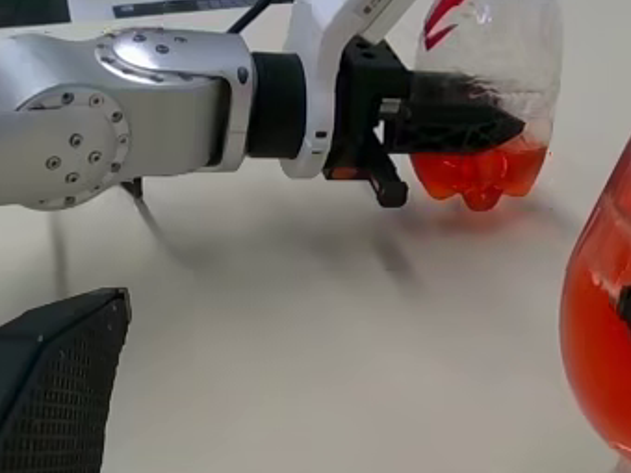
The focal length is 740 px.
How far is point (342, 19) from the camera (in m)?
0.31
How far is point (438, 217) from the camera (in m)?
0.40
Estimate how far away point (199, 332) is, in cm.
32.1
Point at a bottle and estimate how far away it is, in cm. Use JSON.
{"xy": [494, 39], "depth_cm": 35.9}
